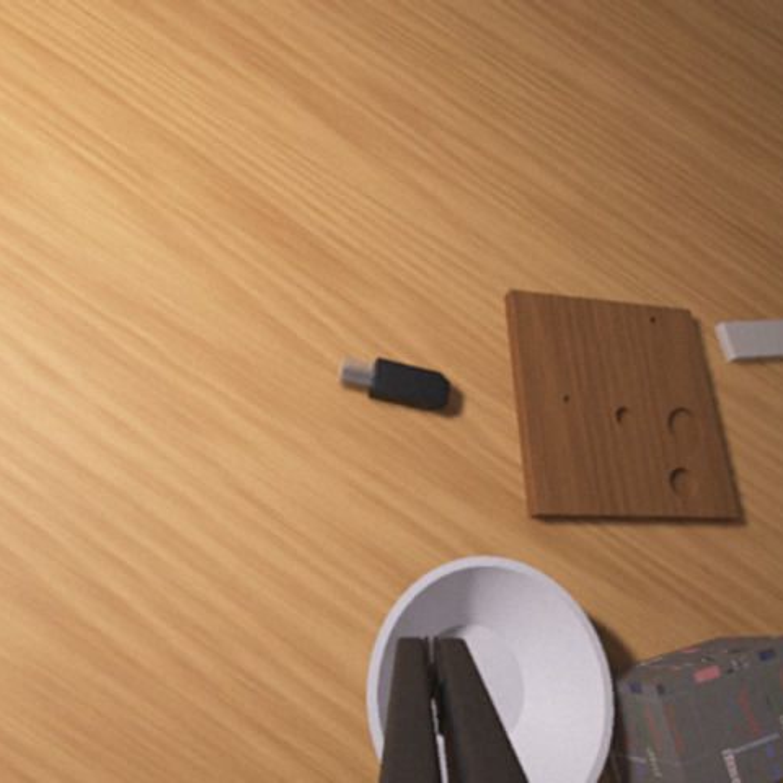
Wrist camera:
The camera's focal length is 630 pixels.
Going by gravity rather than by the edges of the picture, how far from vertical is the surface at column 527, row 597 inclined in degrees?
37 deg
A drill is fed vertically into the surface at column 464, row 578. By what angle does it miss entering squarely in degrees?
55 deg
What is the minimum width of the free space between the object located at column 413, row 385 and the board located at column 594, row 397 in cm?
4 cm
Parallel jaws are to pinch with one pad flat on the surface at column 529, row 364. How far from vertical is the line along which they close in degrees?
0 deg
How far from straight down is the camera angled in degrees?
26 deg
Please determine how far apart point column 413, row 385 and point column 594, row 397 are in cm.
10 cm
